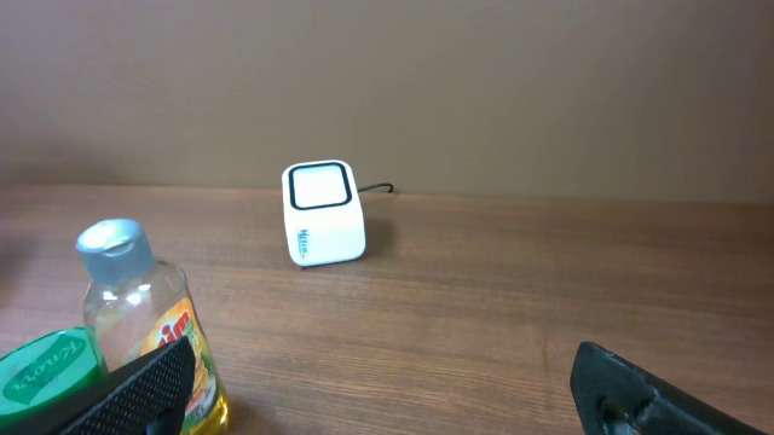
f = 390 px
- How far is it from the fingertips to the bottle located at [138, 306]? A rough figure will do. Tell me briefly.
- About 18 cm.
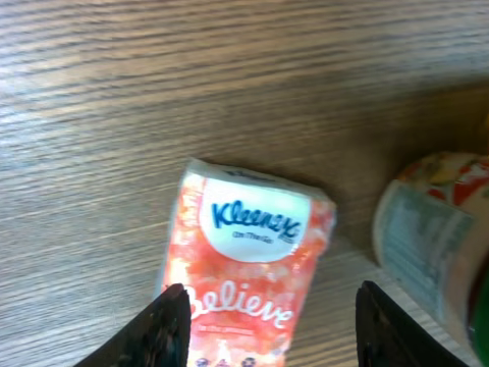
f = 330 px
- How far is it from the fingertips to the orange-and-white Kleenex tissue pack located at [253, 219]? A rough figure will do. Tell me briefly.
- About 3 cm.
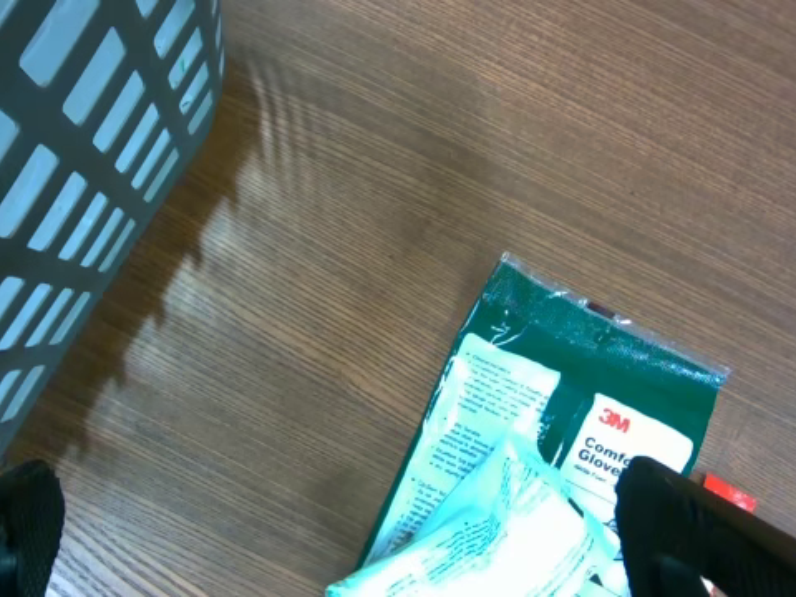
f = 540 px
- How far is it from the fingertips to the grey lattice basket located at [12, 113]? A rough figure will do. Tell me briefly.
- About 11 cm.
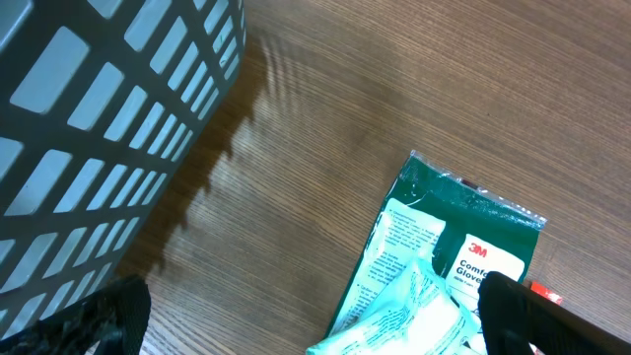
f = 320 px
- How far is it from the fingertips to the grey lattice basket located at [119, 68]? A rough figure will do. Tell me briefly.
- About 11 cm.
